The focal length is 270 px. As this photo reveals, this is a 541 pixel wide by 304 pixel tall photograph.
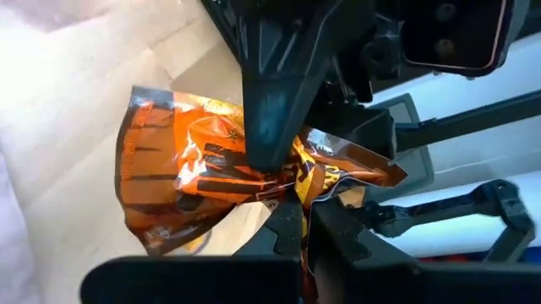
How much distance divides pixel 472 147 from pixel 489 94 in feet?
1.416

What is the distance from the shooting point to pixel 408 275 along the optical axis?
0.038 meters

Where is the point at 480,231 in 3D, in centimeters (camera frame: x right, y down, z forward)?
(129.9, 48.1, 169.6)

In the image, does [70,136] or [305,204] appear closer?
[305,204]

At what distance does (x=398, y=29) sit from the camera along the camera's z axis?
0.142 meters

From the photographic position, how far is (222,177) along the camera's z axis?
0.104 metres

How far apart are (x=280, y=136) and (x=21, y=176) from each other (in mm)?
202

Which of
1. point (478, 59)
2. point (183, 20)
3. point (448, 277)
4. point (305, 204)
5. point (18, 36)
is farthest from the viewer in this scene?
point (183, 20)

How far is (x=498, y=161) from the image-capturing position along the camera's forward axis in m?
1.992

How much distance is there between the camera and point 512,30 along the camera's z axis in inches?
4.75

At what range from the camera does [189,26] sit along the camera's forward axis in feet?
1.326

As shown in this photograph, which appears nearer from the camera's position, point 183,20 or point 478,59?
point 478,59

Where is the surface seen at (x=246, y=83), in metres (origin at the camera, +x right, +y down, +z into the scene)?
(-0.010, -0.028, 0.105)

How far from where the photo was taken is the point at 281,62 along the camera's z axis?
4.04 inches

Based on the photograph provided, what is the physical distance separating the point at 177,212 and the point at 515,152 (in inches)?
99.99

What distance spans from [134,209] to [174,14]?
360mm

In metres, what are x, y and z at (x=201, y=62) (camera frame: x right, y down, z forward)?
(-0.107, -0.138, 0.408)

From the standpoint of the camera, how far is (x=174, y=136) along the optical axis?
104mm

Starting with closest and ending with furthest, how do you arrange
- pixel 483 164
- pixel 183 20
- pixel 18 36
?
pixel 18 36, pixel 183 20, pixel 483 164

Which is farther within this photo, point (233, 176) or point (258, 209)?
point (258, 209)

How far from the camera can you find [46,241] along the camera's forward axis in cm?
19.1

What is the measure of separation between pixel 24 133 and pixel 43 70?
0.057 metres

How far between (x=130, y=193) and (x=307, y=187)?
6.7cm
